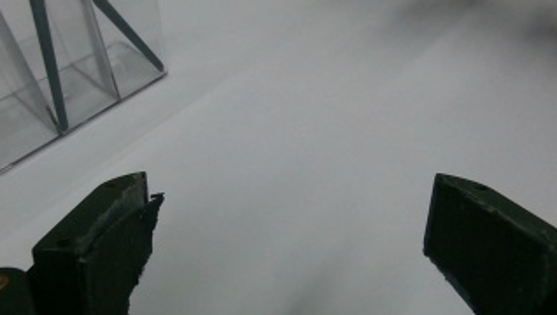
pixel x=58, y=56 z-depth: 0.187 m
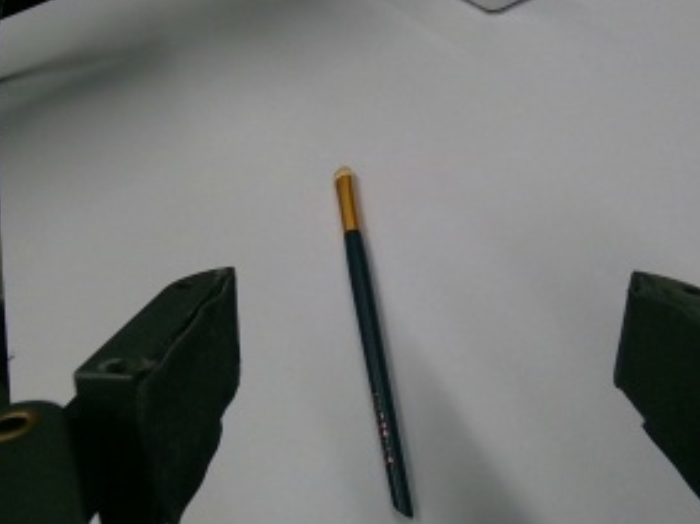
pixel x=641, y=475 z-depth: 0.141 m
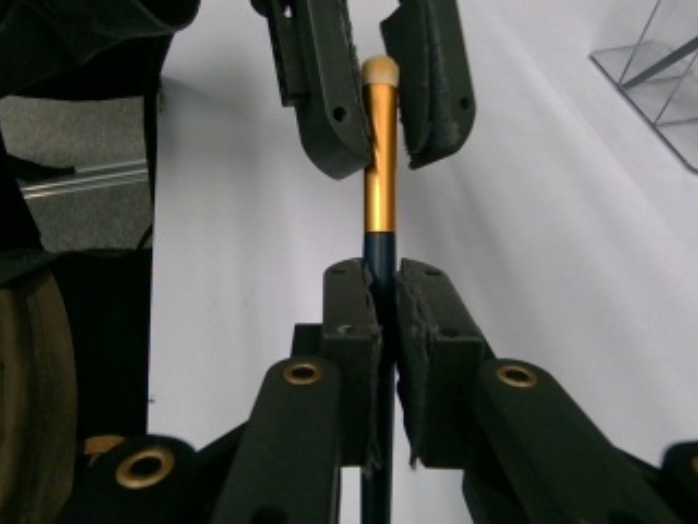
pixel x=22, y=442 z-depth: 0.249 m
